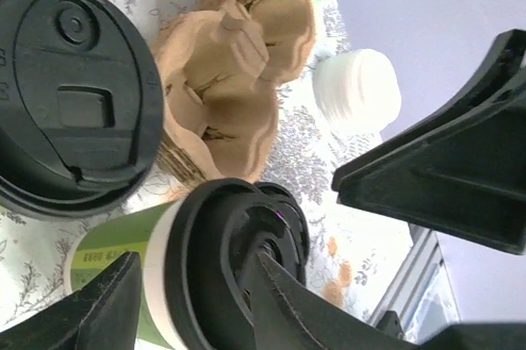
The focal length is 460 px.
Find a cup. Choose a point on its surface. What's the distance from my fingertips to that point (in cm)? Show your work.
Where the fingertips would meet: at (197, 255), depth ≈ 14.9 cm
Cup: at (196, 237), depth ≈ 18.9 cm
Forward = object depth − fingertip depth = 18.9 − 14.9 = 4.0 cm
Right of the fingertips ≈ -0.1 cm
Down from the fingertips ≈ -0.2 cm
Straight-line distance = √(forward² + right² + down²) = √(4.0² + (-0.1)² + (-0.2)²) = 4.0 cm
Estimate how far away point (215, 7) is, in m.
0.309
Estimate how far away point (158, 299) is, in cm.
18.5
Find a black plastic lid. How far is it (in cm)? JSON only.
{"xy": [43, 80], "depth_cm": 14.4}
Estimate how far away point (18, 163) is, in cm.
13.8
